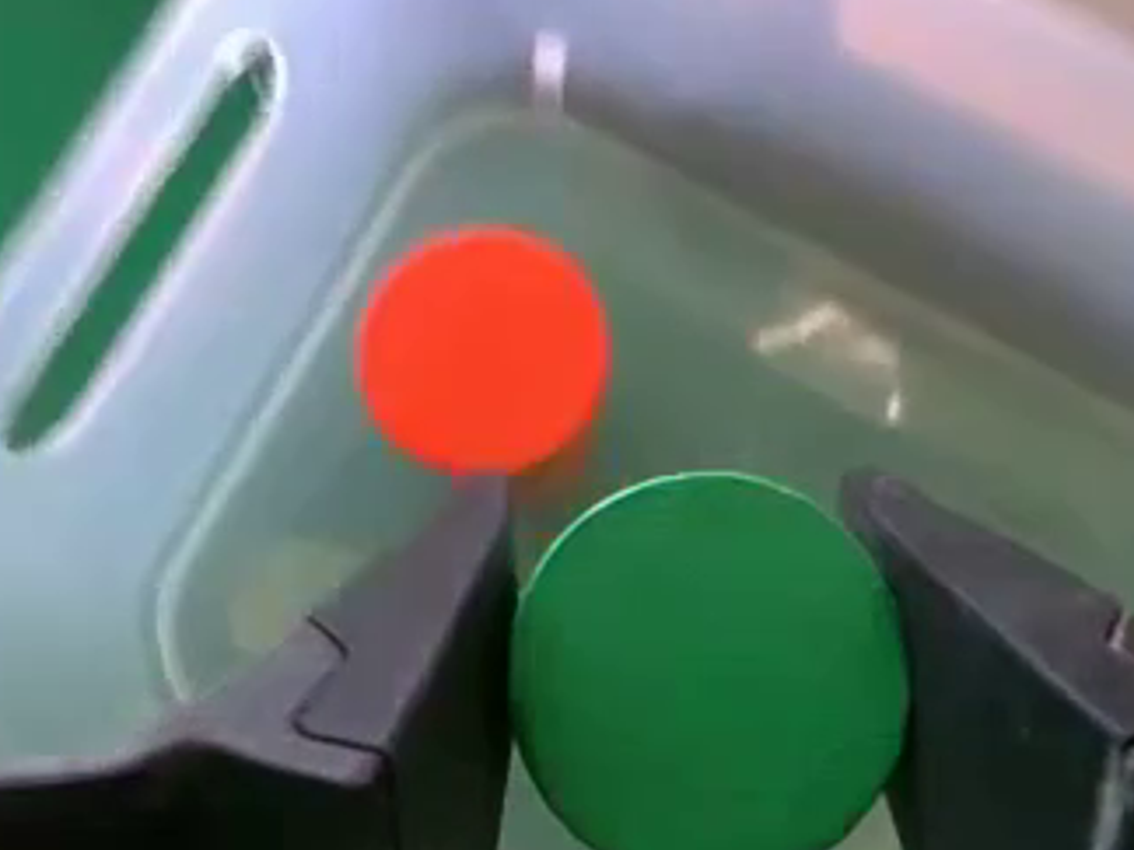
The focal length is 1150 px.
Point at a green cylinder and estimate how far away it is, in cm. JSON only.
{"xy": [705, 666], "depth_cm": 8.6}
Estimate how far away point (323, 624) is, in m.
0.074
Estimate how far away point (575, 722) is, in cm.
8.5
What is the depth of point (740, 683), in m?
0.086
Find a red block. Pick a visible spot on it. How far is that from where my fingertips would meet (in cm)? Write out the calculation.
Where the fingertips would meet: pixel (700, 523), depth ≈ 10.9 cm
Red block: pixel (484, 348), depth ≈ 13.5 cm
Ahead = object depth - fingertip depth = 13.5 - 10.9 = 2.6 cm
Right of the fingertips ≈ -2.3 cm
Down from the fingertips ≈ -1.6 cm
Straight-line distance = sqrt(ahead^2 + right^2 + down^2) = sqrt(2.6^2 + (-2.3)^2 + (-1.6)^2) = 3.8 cm
